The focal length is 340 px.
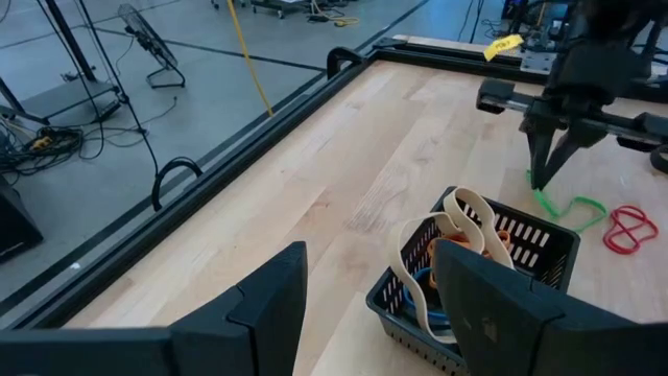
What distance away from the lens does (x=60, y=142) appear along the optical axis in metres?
2.041

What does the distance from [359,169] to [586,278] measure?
0.251 m

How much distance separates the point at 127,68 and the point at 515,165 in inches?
135.85

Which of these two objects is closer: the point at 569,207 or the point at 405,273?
the point at 405,273

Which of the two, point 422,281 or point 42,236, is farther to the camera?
point 42,236

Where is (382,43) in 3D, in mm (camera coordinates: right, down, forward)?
(99, -319, 726)

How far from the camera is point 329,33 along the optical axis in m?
3.539

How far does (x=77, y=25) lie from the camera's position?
10.101ft

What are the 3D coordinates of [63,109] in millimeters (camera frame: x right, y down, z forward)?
(-1787, -539, 2184)

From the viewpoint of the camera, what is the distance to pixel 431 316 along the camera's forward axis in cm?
25.9

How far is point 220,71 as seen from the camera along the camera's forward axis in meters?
2.874

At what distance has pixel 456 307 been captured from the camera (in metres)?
0.088

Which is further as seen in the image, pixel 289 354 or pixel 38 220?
pixel 38 220

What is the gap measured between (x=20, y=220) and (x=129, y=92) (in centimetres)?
153.8

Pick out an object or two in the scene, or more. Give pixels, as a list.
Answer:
- green band (573, 207)

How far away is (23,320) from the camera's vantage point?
0.261 m

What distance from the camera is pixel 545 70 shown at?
584 millimetres

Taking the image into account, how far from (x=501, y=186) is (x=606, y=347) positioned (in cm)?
37.8
